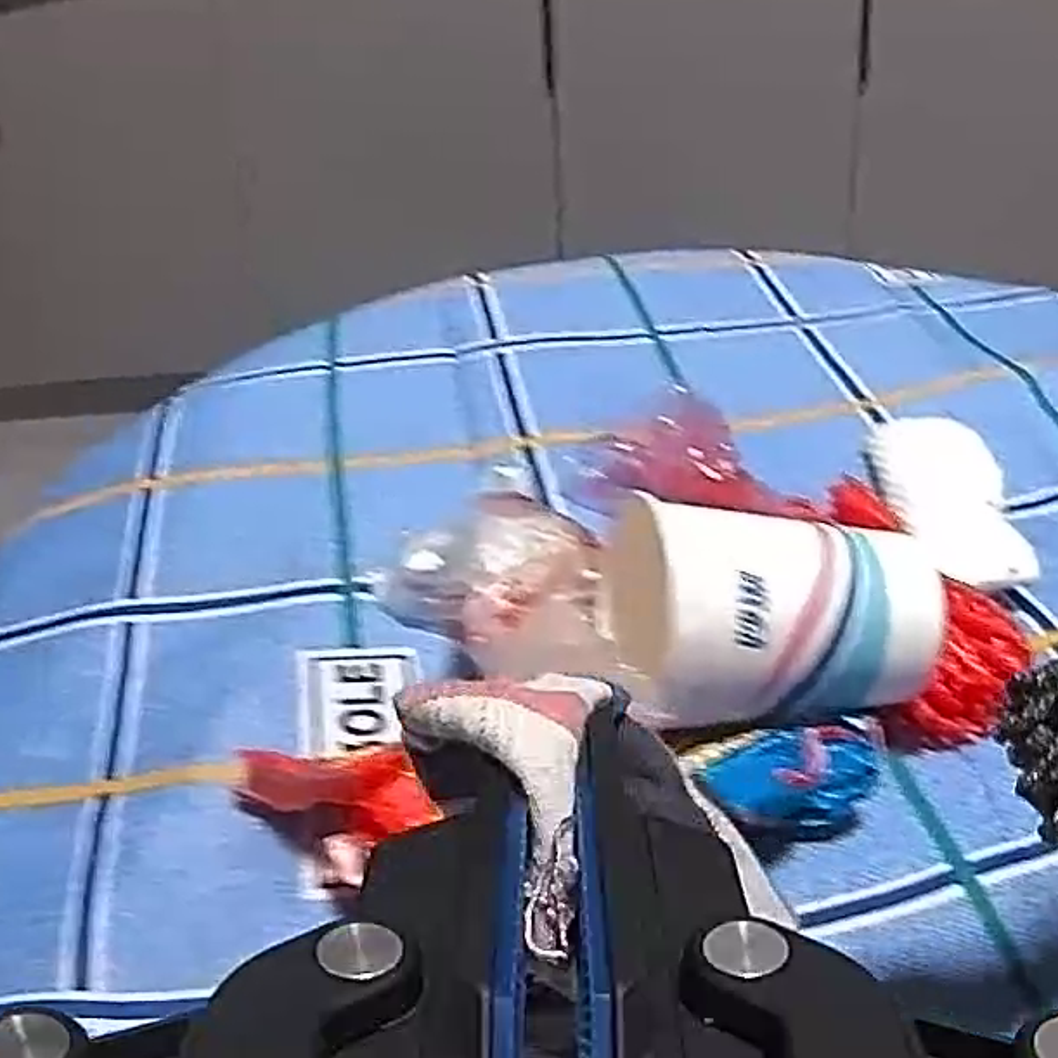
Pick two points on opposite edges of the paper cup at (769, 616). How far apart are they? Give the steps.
Physical span ≈ 5.5 cm
Endpoints: (754, 719), (785, 520)
Span in the image = sqrt((785 - 754)^2 + (719 - 520)^2) = 201 px
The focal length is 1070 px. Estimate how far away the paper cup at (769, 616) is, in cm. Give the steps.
Distance = focal length * physical span / span in the image = 1070 * 5.5 / 201 = 29.3 cm
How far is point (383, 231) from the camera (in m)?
1.526
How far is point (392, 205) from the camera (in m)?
1.503
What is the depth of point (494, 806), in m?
0.102
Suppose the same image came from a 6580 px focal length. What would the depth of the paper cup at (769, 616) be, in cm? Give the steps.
Distance = focal length * physical span / span in the image = 6580 * 5.5 / 201 = 180.0 cm
